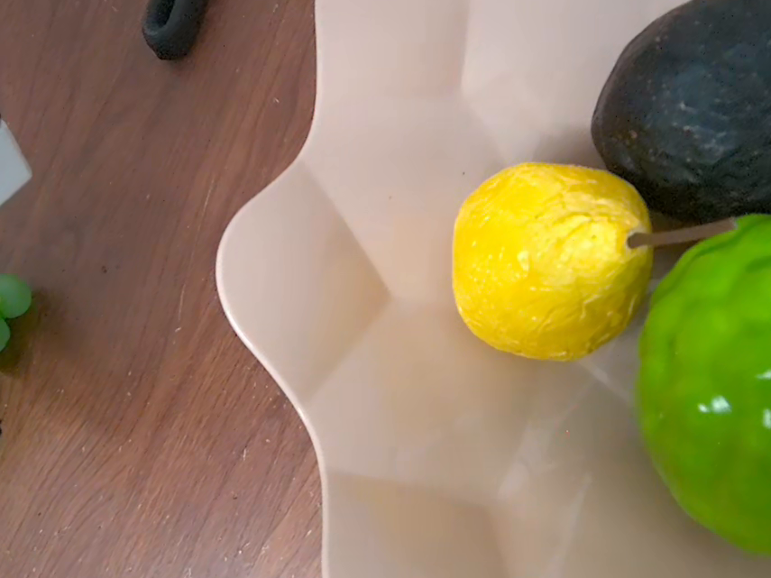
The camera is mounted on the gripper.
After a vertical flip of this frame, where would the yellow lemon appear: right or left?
right
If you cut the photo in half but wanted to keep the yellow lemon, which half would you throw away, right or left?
left
